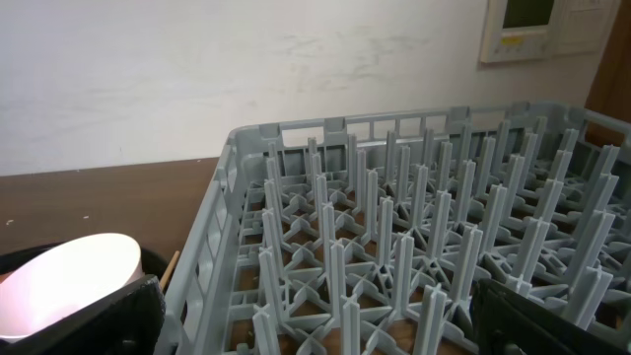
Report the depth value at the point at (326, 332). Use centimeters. About 26.3 cm.
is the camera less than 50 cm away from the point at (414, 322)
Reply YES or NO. YES.
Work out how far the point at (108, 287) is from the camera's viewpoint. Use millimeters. About 335 mm.
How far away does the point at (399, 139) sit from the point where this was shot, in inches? About 19.2 in.
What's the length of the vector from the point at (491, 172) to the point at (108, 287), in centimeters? About 51.2 cm.
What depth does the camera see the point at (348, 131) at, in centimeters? About 50.2 cm.
